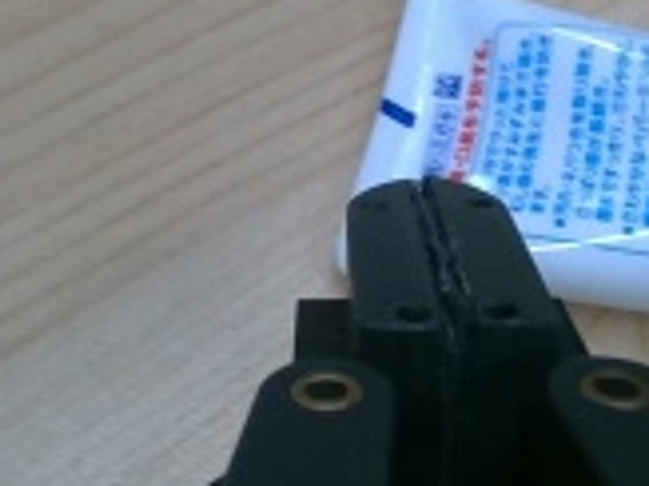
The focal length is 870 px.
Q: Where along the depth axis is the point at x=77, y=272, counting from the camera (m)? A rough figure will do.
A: about 0.14 meters
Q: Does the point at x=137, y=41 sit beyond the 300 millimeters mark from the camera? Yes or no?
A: no
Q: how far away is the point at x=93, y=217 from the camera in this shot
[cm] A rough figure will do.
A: about 15 centimeters
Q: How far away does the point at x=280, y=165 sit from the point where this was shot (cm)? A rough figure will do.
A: about 15 centimeters
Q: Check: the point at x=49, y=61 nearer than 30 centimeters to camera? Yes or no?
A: yes
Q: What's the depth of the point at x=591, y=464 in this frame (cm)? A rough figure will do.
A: about 6 centimeters
